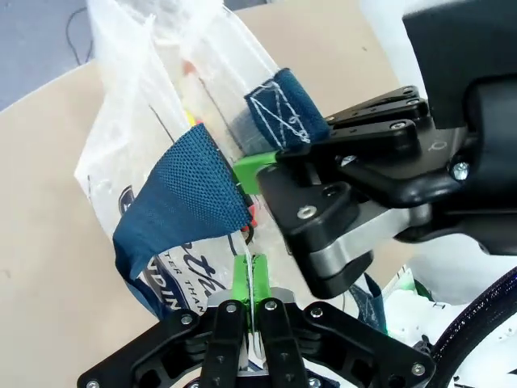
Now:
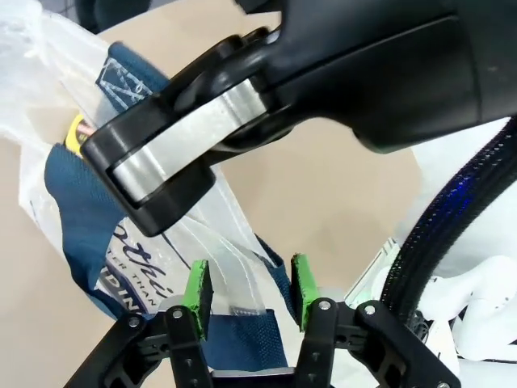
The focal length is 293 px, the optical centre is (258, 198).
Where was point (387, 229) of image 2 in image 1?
[405, 255]
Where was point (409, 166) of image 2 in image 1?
hidden
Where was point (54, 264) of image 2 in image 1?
[85, 260]
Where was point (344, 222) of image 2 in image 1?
hidden
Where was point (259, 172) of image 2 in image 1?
hidden
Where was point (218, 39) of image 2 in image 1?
hidden
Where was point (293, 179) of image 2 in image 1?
hidden
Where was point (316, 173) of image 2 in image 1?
hidden
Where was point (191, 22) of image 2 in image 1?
hidden
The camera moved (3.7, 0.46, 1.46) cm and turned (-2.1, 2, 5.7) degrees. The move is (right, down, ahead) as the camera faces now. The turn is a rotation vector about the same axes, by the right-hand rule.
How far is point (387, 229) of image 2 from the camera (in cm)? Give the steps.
Same point in image 1: (405, 255)
Lens distortion: too large to triangulate
Estimated depth ≈ 58.0 cm
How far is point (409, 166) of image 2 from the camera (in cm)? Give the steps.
Same point in image 1: hidden, so can't triangulate
Estimated depth ≈ 63.2 cm
